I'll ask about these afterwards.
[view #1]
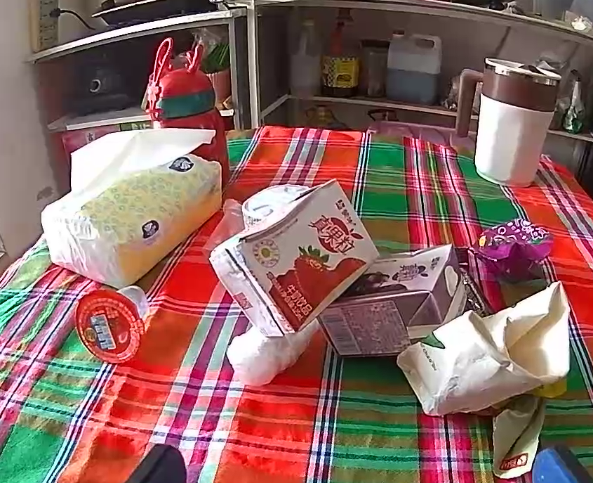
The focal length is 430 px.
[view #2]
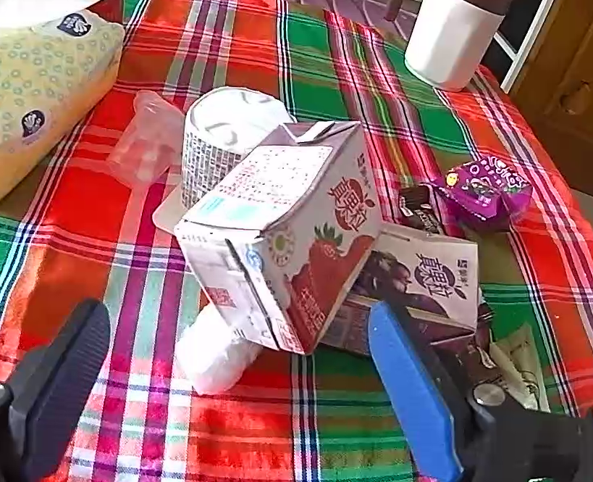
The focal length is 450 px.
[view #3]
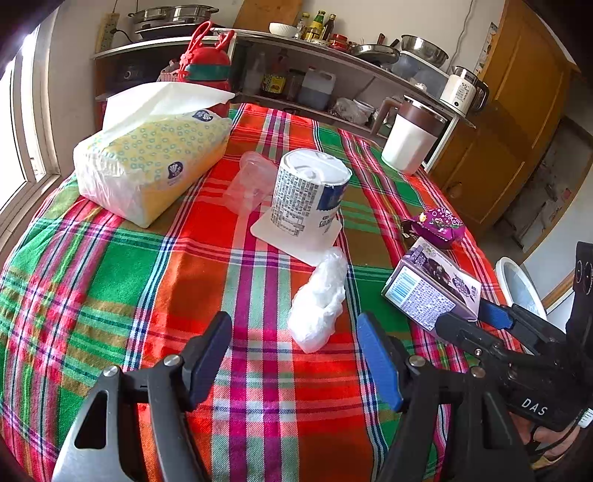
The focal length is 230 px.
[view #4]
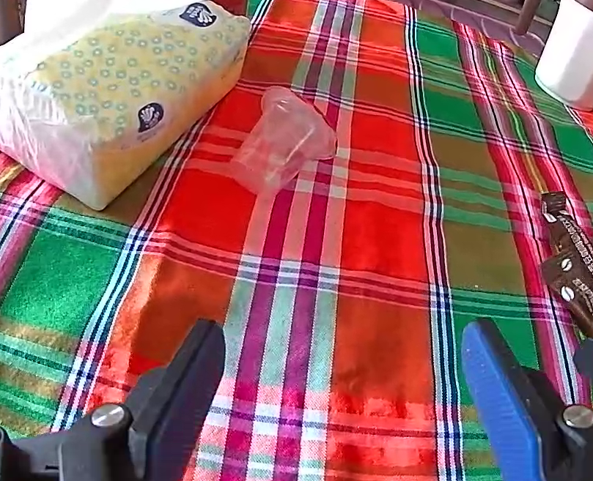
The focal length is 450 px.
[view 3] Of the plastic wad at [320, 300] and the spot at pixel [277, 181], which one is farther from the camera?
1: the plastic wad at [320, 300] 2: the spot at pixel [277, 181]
2
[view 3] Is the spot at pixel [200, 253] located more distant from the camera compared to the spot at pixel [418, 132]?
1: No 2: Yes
1
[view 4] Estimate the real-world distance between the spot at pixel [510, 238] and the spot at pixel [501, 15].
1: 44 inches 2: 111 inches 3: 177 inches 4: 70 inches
1
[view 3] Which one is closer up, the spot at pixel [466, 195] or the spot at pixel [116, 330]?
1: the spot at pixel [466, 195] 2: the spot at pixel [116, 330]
2
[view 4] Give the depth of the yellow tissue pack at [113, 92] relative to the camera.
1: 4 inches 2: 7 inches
2
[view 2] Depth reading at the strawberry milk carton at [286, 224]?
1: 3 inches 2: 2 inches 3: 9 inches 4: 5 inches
4
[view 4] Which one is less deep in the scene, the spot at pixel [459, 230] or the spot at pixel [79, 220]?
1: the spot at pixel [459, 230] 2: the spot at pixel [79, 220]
2
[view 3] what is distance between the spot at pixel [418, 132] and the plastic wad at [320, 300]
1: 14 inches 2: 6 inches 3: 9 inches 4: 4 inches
1
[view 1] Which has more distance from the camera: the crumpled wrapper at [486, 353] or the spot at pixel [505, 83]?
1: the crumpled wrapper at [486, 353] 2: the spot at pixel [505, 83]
2
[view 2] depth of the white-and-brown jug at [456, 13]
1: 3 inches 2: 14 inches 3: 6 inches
2
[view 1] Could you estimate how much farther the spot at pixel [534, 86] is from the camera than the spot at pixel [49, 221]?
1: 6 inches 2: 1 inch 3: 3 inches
3
